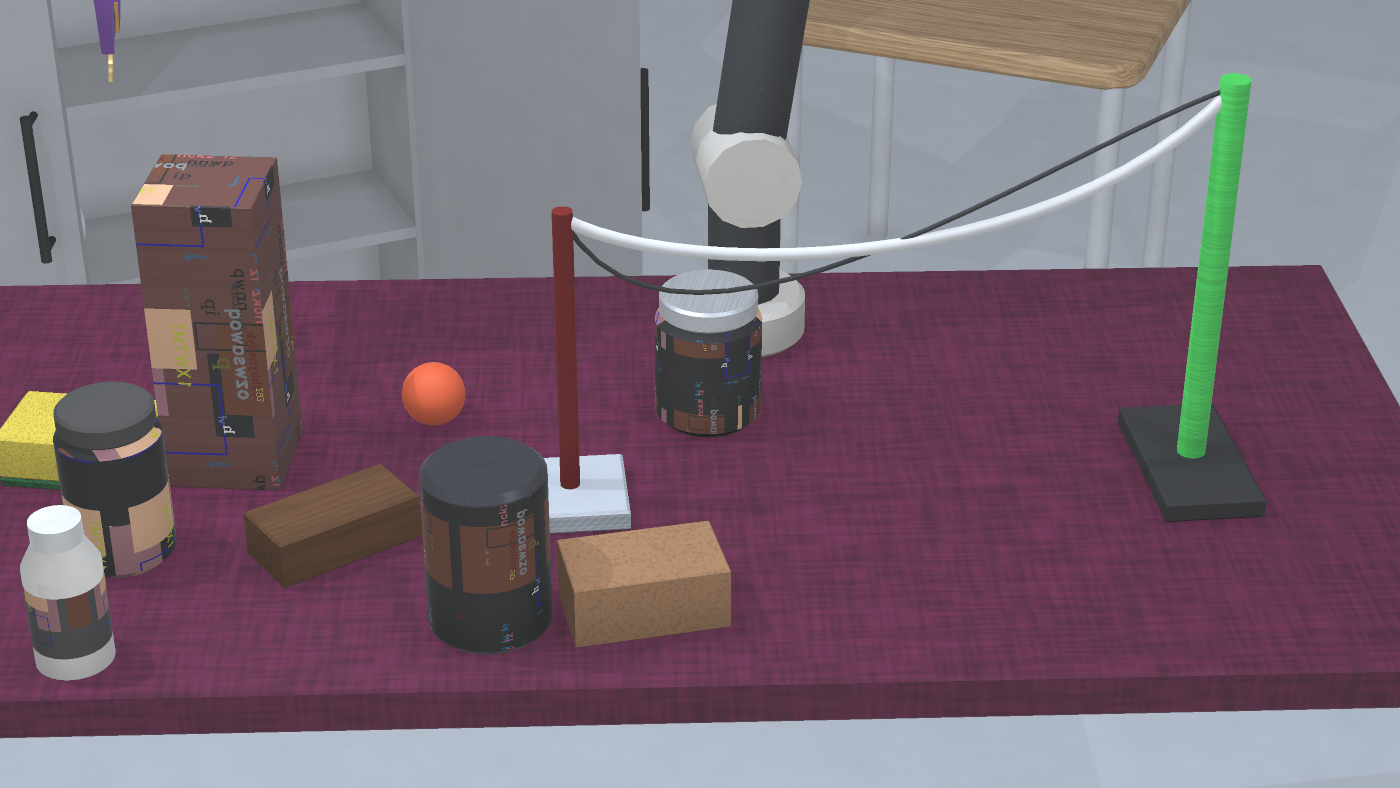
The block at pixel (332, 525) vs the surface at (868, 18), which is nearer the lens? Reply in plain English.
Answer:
I'd say the block at pixel (332, 525).
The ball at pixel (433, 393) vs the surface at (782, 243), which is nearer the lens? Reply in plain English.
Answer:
I'd say the ball at pixel (433, 393).
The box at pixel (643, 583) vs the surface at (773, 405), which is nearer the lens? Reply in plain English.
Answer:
I'd say the box at pixel (643, 583).
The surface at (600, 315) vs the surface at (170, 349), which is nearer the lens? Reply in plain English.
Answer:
I'd say the surface at (170, 349).
